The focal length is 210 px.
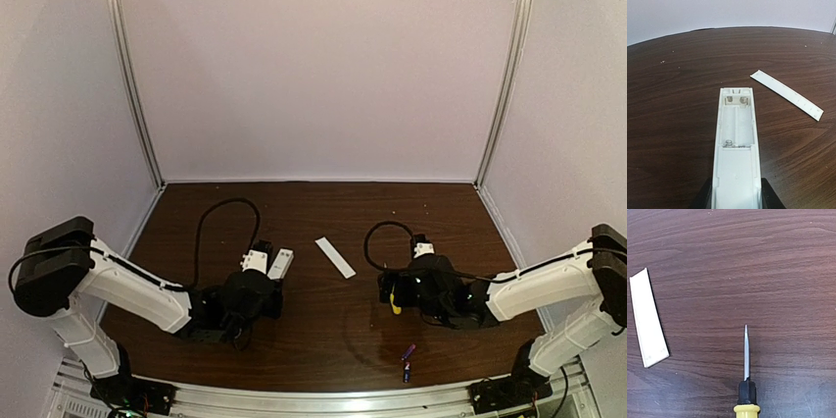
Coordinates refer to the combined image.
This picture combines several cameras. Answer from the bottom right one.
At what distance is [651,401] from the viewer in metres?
0.17

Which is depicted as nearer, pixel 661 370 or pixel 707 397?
pixel 707 397

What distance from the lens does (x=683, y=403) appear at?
0.548ft

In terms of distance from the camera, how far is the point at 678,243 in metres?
0.30

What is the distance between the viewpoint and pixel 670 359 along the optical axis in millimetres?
194

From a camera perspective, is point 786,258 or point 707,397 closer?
point 707,397

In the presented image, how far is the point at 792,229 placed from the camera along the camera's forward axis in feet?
0.84

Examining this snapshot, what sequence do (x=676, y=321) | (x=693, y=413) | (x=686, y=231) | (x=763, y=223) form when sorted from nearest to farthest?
1. (x=693, y=413)
2. (x=676, y=321)
3. (x=763, y=223)
4. (x=686, y=231)

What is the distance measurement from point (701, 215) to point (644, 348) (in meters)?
0.24

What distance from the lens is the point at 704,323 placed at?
207 mm

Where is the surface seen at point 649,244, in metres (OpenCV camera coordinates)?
(-0.134, -0.115, 0.323)

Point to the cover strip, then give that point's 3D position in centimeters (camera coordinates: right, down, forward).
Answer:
(649, 316), at (-9.3, 0.3, 22.9)

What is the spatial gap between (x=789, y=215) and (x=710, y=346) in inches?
8.41

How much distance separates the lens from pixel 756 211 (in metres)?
0.30

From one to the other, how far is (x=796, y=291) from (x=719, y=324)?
82 millimetres

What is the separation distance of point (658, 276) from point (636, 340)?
3.67 inches

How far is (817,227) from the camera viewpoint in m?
0.25

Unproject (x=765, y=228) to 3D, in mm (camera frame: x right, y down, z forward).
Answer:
(45, -113, 268)
